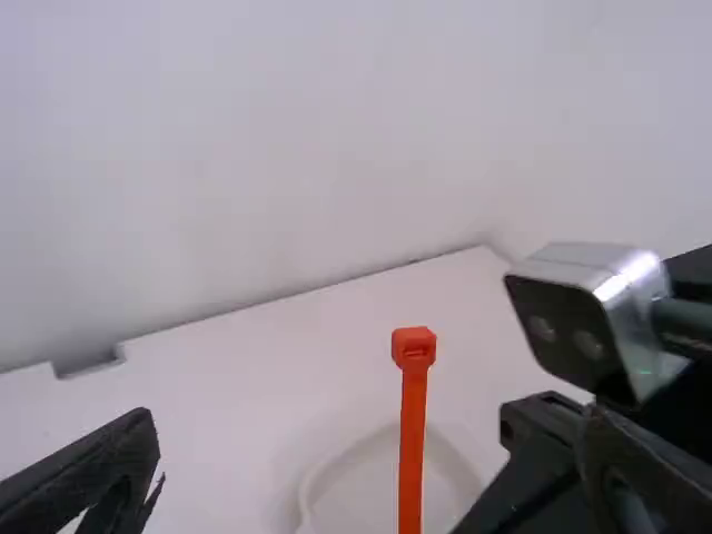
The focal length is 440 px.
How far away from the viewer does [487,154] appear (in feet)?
2.581

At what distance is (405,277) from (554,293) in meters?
0.671

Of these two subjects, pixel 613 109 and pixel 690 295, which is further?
pixel 613 109

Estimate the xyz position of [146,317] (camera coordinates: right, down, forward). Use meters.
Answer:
(-0.264, 0.056, 0.521)

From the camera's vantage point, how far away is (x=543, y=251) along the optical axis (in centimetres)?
14.1

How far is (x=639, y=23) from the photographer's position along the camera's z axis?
703 mm

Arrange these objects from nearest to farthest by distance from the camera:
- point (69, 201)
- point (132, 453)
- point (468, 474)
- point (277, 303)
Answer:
point (132, 453), point (69, 201), point (468, 474), point (277, 303)

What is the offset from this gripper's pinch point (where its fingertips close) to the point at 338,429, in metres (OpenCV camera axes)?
(-0.031, 0.146, 0.399)

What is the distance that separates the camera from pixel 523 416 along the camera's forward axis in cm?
16.0

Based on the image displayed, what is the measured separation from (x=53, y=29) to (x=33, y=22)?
1.1cm

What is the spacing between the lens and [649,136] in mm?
728

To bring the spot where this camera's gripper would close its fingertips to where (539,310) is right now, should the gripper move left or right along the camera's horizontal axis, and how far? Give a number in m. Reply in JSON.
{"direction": "right", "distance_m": 0.054}

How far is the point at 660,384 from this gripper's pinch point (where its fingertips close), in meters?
0.087

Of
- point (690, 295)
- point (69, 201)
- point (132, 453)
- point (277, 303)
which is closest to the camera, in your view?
point (132, 453)

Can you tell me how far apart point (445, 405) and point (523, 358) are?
20.8 cm

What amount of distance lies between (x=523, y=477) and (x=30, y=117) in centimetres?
41.0

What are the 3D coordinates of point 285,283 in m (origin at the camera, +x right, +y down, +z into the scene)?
(-0.119, 0.018, 0.646)

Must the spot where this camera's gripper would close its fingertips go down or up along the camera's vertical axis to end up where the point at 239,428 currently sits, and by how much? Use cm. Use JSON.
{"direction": "down", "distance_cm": 13.2}

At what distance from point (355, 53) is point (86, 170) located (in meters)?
0.299

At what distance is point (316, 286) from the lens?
27.47 inches

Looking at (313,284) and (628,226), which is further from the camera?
(628,226)

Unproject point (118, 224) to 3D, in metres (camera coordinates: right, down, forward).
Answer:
(-0.246, -0.047, 0.429)

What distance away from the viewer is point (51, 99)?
13.16 inches

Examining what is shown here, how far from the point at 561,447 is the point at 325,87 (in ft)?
1.469

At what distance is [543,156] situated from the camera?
2.839ft

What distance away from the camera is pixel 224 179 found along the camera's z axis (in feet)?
1.559

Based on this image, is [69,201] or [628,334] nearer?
[628,334]
